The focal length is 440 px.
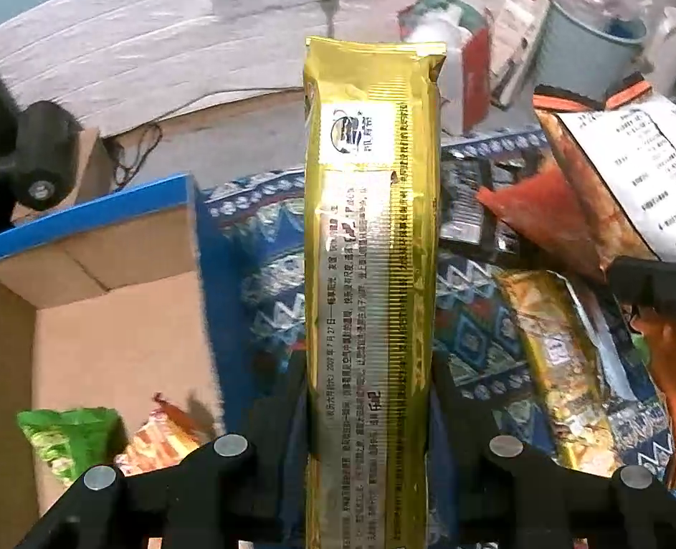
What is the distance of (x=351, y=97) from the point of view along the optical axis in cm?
10.7

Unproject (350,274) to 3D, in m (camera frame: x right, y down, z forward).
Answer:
(0.003, 0.000, 0.104)

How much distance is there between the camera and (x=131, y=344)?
1.091ft

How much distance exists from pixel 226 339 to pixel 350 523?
0.163 meters

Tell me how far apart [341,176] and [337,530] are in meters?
0.091

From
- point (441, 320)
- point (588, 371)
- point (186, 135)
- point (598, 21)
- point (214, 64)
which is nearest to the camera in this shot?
point (588, 371)

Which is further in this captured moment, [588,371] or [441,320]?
[441,320]

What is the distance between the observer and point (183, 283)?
35.2 cm

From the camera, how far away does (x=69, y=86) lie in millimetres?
751

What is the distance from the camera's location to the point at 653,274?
0.123 meters

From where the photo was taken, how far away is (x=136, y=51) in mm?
741

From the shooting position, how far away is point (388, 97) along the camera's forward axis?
107mm

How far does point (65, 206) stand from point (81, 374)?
21.74 inches

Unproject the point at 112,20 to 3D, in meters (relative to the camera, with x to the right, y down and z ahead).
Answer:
(-0.444, -0.476, 0.660)

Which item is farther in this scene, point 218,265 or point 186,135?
point 186,135

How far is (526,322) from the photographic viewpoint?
0.983 ft

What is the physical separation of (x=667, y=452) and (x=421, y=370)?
307 millimetres

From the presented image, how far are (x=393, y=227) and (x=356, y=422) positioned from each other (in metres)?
0.048

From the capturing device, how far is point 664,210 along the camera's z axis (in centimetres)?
11.3

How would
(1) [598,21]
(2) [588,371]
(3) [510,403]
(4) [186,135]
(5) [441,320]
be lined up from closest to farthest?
(2) [588,371] < (3) [510,403] < (5) [441,320] < (1) [598,21] < (4) [186,135]

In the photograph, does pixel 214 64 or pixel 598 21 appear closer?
pixel 598 21

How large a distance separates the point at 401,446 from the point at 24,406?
359 millimetres

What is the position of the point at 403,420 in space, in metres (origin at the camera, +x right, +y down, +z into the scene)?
(0.015, 0.035, 0.102)
